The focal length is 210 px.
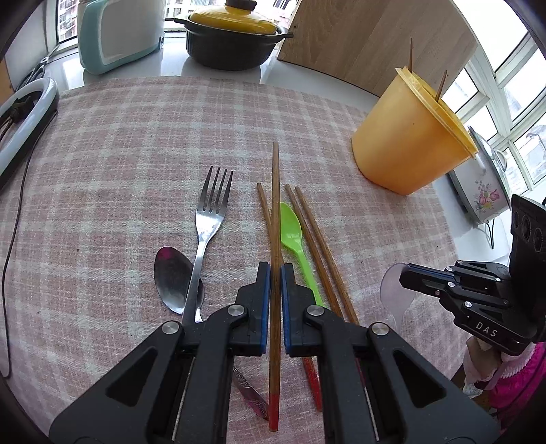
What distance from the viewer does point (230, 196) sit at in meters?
0.184

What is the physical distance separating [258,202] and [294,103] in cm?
18.2

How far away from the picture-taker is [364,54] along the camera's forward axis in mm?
343

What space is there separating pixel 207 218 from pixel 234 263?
43mm

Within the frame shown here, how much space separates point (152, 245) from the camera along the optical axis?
14.3cm

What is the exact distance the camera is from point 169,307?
0.410ft

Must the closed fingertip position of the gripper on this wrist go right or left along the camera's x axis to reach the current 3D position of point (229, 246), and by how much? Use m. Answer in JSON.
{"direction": "left", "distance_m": 0.035}

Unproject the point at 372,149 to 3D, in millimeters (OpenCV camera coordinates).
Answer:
(123, -83, 234)

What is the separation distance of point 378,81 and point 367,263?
0.478 metres

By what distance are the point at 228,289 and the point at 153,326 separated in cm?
6.6

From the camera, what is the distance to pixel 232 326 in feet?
0.234

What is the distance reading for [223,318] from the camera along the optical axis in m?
0.074

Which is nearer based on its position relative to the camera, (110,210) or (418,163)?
(110,210)

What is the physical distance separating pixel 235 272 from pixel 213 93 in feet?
0.730

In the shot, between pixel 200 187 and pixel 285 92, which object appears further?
pixel 285 92

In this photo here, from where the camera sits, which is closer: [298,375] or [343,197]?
[298,375]

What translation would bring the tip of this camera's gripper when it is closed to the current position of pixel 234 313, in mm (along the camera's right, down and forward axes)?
(-16, 4, -54)

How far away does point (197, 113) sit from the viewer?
21.1 centimetres

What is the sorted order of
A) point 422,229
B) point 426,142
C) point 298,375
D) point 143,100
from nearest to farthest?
point 298,375
point 426,142
point 143,100
point 422,229

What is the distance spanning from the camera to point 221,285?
15.1 cm

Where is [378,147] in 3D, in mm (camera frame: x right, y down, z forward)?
(127, -83, 225)

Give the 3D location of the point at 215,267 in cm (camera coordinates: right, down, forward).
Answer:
(-4.5, 4.0, 15.4)

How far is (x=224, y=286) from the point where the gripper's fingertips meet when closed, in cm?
4.7

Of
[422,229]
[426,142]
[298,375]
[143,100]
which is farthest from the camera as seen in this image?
[422,229]

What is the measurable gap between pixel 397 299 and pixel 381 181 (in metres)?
0.156

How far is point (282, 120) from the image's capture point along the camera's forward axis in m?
0.252

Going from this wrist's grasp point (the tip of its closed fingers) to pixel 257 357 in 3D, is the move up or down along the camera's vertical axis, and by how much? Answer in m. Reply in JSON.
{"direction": "down", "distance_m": 0.074}
